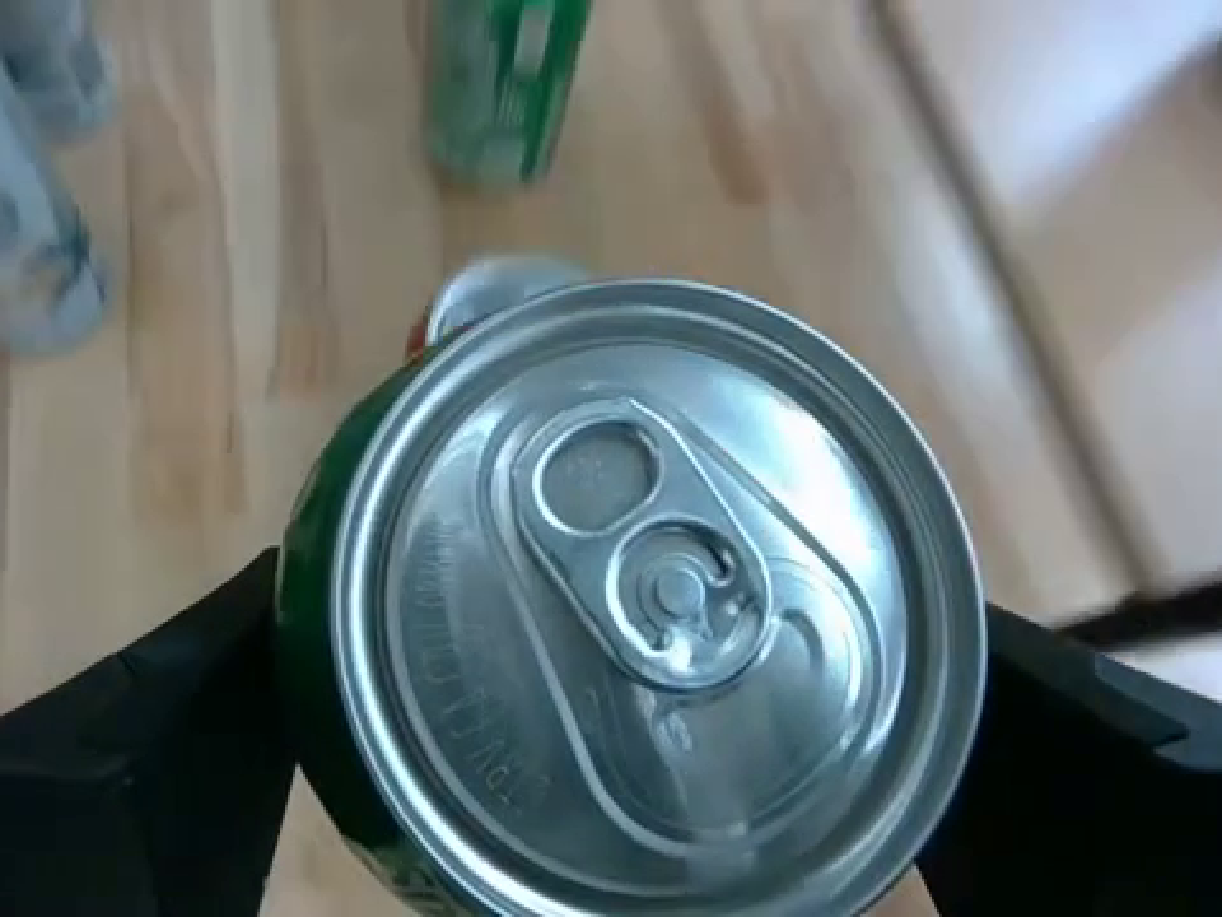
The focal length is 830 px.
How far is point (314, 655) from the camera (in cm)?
6.2
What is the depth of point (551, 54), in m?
0.319
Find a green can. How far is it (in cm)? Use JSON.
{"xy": [505, 42], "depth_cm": 30.9}
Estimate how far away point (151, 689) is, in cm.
6.8
